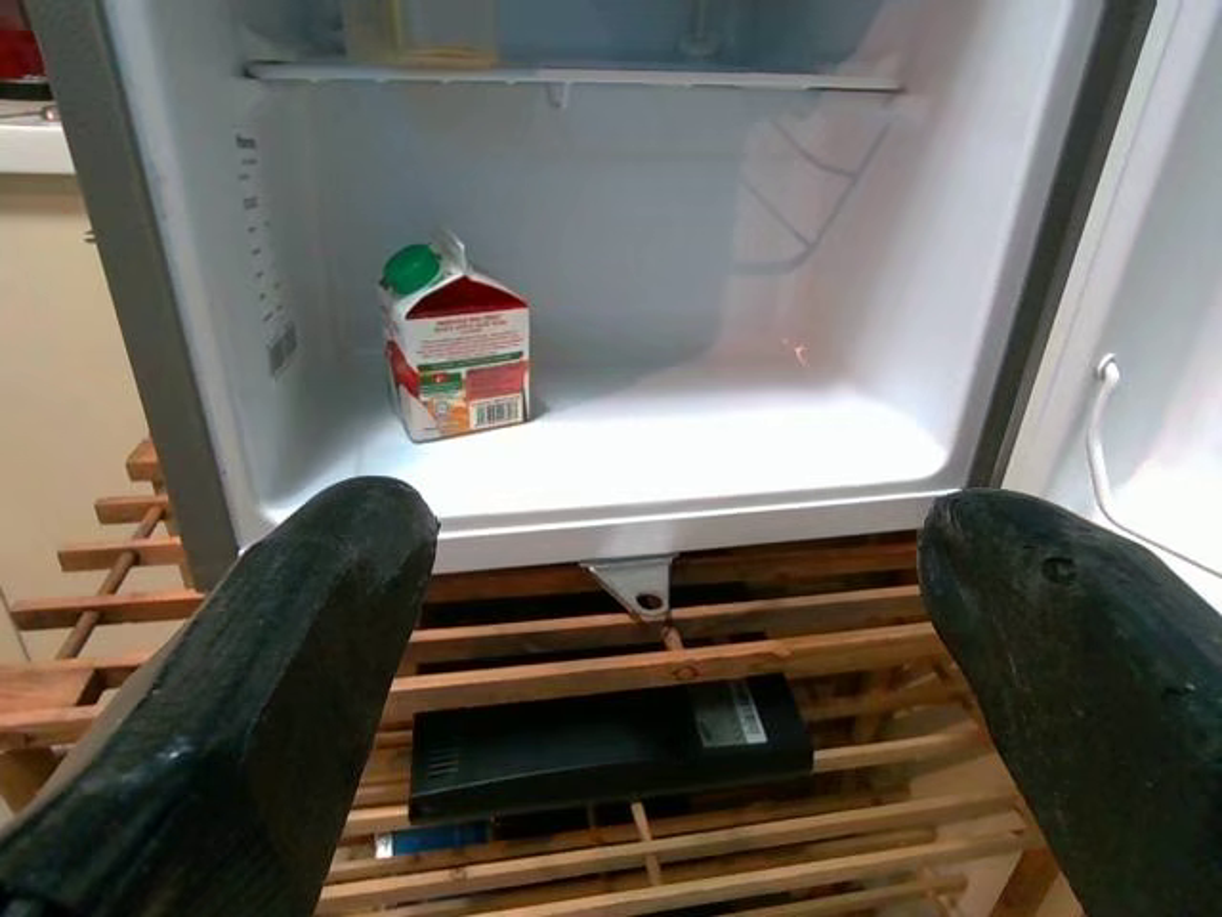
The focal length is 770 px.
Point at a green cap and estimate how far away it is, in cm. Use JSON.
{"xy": [413, 268], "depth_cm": 40.2}
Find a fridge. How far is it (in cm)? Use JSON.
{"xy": [833, 249], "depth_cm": 50.1}
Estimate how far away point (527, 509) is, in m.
0.373
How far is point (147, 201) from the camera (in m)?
0.280
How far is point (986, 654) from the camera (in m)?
0.087
